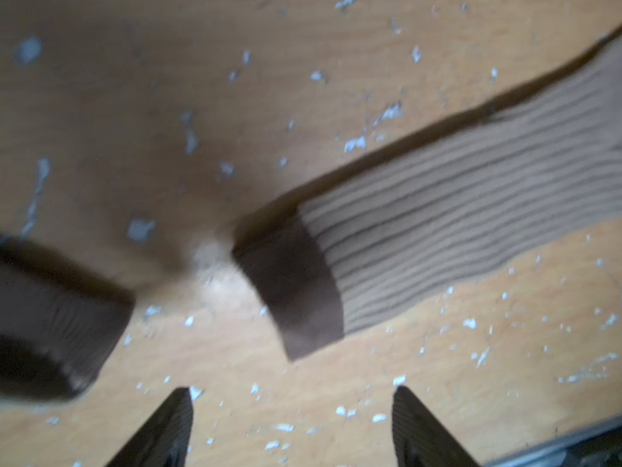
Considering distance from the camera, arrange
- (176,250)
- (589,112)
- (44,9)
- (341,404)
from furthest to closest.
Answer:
(341,404) > (589,112) > (176,250) > (44,9)

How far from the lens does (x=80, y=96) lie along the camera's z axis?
0.07 m

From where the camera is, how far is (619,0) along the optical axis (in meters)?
0.12

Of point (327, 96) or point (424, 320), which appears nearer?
point (327, 96)

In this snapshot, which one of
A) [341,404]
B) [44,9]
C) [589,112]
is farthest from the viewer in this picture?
[341,404]

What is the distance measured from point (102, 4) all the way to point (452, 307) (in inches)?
7.22

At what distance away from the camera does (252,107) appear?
0.09m

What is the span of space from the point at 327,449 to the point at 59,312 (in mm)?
168

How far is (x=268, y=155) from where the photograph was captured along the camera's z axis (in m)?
0.10

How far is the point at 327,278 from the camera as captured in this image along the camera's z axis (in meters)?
0.13

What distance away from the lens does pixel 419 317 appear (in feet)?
0.52

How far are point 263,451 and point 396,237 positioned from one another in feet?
0.45

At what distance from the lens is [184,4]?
0.07 metres

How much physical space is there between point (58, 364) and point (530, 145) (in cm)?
20.4

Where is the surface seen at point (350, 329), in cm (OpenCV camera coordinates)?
(1.8, 4.4, 14.5)

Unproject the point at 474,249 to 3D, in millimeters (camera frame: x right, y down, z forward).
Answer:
(77, 7, 149)

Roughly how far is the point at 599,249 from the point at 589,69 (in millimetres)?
102

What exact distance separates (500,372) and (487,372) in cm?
1.2

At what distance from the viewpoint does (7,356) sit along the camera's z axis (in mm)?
90

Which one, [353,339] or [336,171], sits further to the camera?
[353,339]

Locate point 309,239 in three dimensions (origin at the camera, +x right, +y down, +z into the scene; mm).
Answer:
(-1, 2, 118)

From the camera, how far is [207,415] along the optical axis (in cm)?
14.0

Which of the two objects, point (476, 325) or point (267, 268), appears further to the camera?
point (476, 325)
